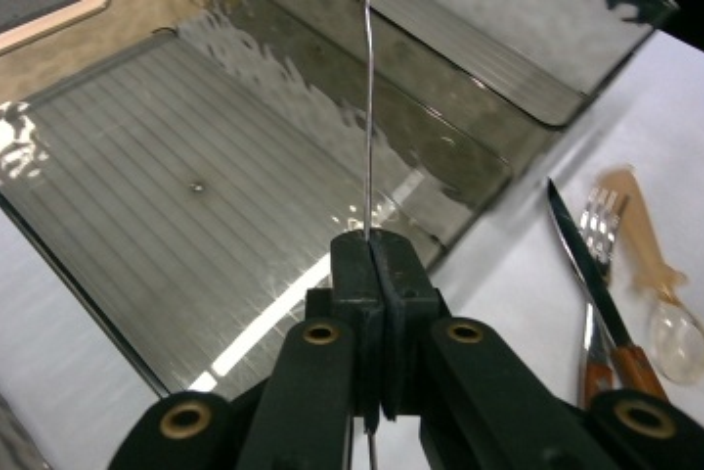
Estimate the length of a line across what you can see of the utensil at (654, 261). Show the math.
Real size ≈ 12.5 cm
Edges: (627, 168), (691, 382)
Size in the image = sqrt((691 - 627)^2 + (382 - 168)^2) = 223 px
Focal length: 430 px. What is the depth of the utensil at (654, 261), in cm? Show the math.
Distance from the camera = focal length * real size / size in the image = 430 * 12.5 / 223 = 24.1 cm
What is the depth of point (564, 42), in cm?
30.2
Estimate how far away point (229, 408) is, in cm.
5.8
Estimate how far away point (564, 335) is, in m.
0.223
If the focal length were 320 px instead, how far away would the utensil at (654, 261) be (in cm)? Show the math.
Distance from the camera = focal length * real size / size in the image = 320 * 12.5 / 223 = 17.9 cm
